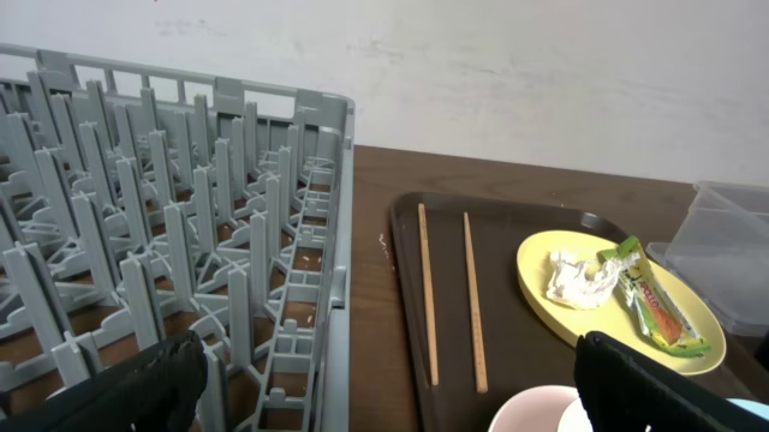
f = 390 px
If the gripper were to line up with the chopsticks at (428, 293), would it shift left or right? -> right
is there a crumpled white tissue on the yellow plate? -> Yes, a crumpled white tissue is on the yellow plate.
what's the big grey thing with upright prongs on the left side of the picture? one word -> rack
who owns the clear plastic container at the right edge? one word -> unknown
How far across, left or right, is the wrapper at (649, 301) from the jaws? Roughly is fine. -> right: 245 millimetres
What's the forward offset of the chopsticks at (428, 293) from the fingertips along the tool axis? Roughly is fine. -> 209 millimetres
